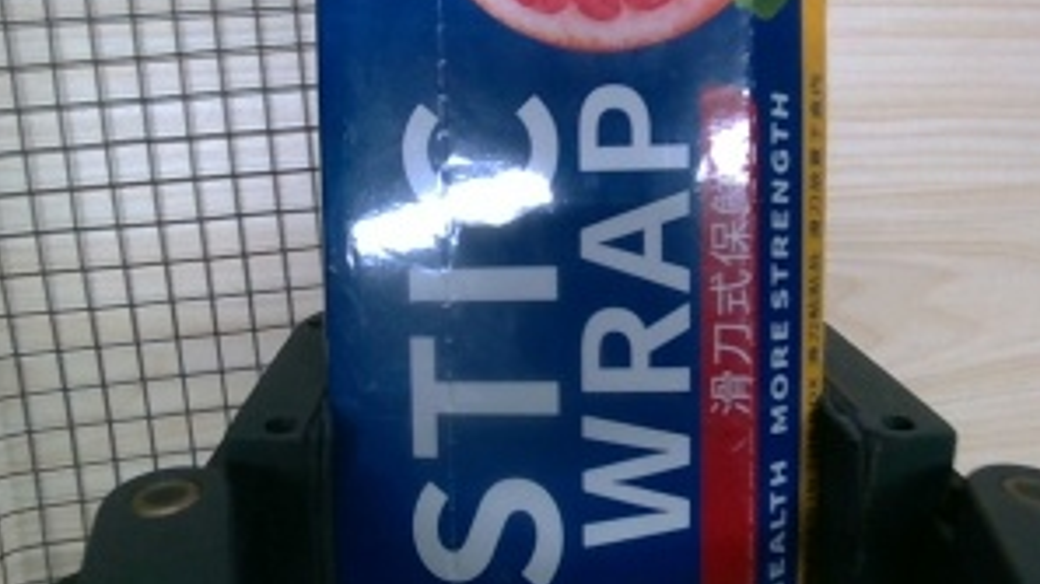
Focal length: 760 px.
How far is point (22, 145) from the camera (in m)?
0.238
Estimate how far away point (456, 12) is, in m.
0.071
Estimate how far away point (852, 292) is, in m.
0.278
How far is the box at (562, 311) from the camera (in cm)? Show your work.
Actual size ~ 4.8 cm
Endpoints: (330, 311), (821, 311)
Size in the image = 821 - 330 = 491 px
Distance = focal length * actual size / size in the image = 760 * 4.8 / 491 = 7.4 cm
